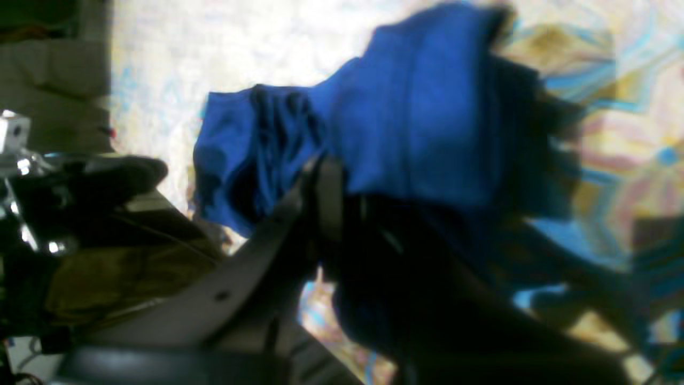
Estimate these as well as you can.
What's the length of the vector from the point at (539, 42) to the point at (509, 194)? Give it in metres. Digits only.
0.078
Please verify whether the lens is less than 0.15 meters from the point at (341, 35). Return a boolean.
False
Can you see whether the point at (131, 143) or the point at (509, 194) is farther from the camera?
point at (131, 143)
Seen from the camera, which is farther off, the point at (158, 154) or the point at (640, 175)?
point at (158, 154)
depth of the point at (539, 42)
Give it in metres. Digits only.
0.145
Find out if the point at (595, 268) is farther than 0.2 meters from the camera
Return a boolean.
False
